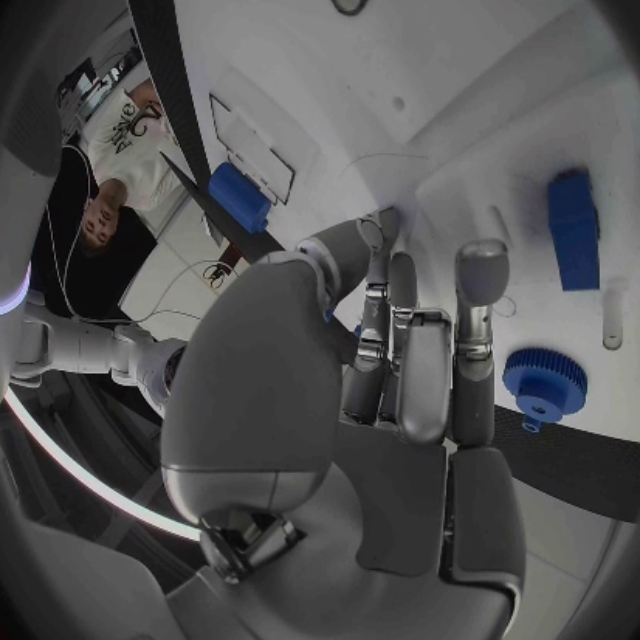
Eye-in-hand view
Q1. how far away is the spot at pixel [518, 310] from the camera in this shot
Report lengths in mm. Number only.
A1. 77

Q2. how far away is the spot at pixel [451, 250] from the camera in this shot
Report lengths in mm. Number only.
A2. 85

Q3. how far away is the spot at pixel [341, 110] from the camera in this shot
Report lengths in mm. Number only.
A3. 73

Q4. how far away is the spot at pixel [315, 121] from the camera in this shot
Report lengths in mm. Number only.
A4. 86

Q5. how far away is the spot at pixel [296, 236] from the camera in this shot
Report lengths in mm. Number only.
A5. 211

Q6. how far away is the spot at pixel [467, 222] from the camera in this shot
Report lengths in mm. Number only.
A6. 67

